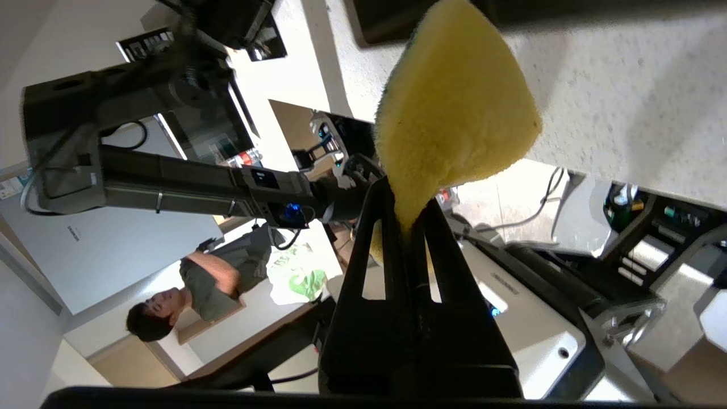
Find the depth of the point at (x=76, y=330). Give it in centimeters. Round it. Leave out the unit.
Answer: 273
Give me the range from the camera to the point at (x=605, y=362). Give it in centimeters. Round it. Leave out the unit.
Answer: 37
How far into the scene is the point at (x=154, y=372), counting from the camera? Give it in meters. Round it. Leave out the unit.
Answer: 3.15
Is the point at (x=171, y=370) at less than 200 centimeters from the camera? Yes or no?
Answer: no
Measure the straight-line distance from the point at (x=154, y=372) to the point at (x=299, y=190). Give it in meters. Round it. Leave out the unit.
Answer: 3.41
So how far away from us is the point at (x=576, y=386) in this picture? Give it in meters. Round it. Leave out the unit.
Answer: 0.39
